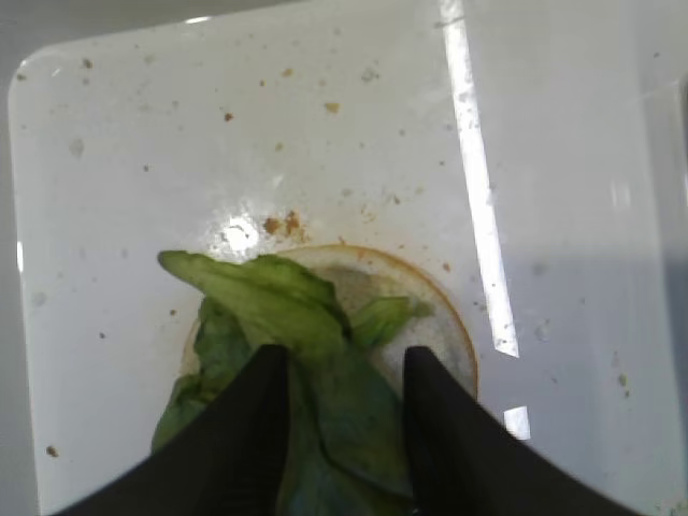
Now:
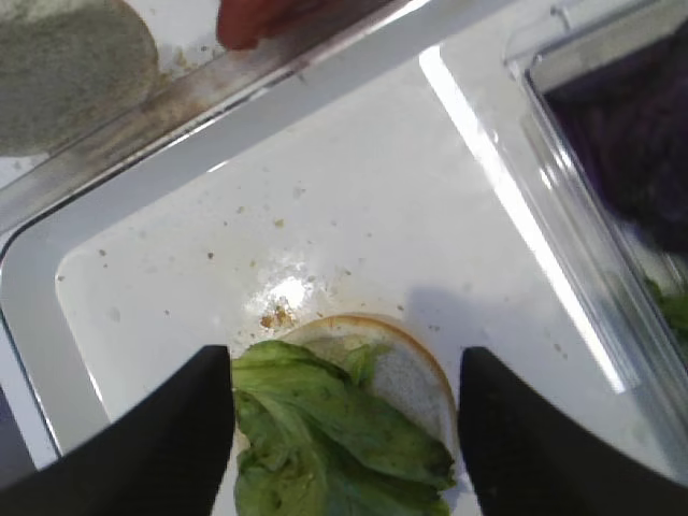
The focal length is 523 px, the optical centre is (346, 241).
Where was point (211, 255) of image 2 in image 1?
[229, 117]
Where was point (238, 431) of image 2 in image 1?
[191, 349]
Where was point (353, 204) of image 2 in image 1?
[435, 117]
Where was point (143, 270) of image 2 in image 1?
[133, 105]
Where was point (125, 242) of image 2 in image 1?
[122, 61]
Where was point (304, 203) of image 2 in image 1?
[373, 94]
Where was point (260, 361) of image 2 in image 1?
[264, 265]
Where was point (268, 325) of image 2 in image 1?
[271, 230]
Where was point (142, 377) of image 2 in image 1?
[86, 239]
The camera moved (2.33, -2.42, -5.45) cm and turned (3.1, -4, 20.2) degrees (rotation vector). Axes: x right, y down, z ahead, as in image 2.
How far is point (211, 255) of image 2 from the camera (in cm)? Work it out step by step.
Match in image 1: (229, 117)
Lens distortion: small
Without the rotation = (229, 117) rotated by (-3.1, 4, -20.2) degrees = (237, 188)
Disparity in y = 188 − 255 = -67 px
Pixels from centre = 188 − 241 = -53 px
Depth = (focal length × move down − pixels from centre × move ahead) ÷ disparity = (523 × (-2.42) − (-53) × (-5.45)) ÷ (-67) = (-1265.66 − 288.85) ÷ (-67) = -1554.51 ÷ (-67) = 23.2 cm
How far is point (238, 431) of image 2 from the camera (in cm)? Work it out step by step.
Match in image 1: (191, 349)
Lens distortion: small
Without the rotation = (191, 349) rotated by (-3.1, 4, -20.2) degrees = (279, 417)
Disparity in x = 279 − 238 = 41 px
Pixels from centre = 279 − 346 = -67 px
Depth = (focal length × move right − pixels from centre × move ahead) ÷ disparity = (523 × 2.33 − (-67) × (-5.45)) ÷ 41 = (1218.59 − 365.15) ÷ 41 = 853.44 ÷ 41 = 20.8 cm
